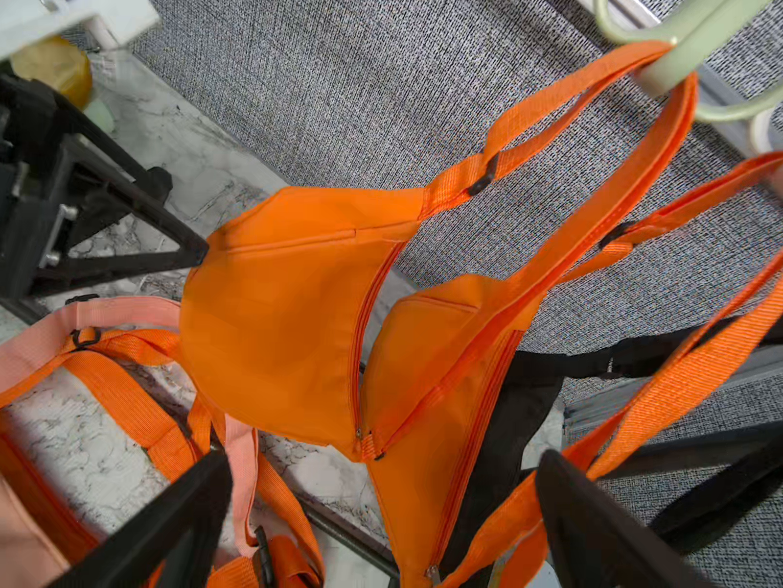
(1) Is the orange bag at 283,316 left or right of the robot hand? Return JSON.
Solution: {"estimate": "left"}
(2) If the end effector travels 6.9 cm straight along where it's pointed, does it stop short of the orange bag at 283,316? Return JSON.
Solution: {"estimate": true}
